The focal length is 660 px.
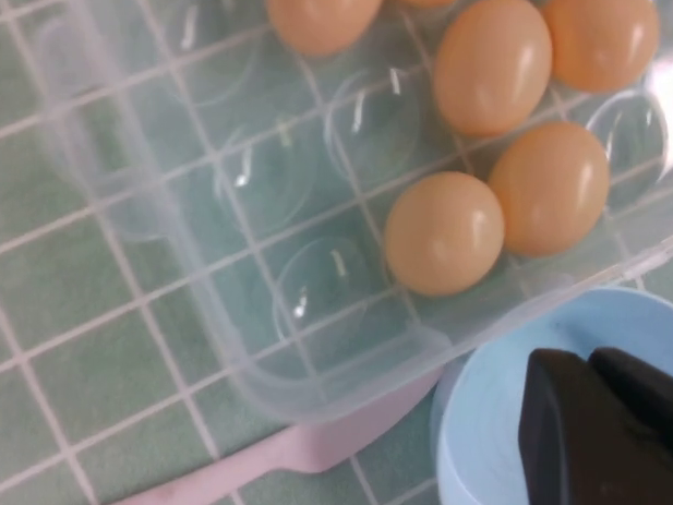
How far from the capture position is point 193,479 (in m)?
0.252

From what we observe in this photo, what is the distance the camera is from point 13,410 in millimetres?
244

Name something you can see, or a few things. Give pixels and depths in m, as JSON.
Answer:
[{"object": "box", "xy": [257, 185], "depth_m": 0.260}]

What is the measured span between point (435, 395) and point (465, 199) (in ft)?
0.267

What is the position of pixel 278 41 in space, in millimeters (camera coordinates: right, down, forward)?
(-23, -84, 265)

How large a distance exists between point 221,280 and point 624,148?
0.175m

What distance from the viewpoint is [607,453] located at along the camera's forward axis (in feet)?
0.257

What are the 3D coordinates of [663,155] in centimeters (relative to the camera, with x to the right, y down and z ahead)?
(13.8, -4.1, 28.4)

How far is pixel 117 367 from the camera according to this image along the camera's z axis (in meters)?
0.250

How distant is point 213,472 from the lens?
0.830 feet

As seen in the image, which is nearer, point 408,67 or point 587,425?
point 587,425

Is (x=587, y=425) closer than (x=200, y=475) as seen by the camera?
Yes

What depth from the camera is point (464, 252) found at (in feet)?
0.754

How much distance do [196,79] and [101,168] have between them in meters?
0.050

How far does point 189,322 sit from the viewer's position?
25.4cm

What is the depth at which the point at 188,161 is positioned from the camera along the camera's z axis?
0.257 m

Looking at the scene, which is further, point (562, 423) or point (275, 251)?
point (275, 251)

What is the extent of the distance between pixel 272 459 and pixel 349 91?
0.487 feet
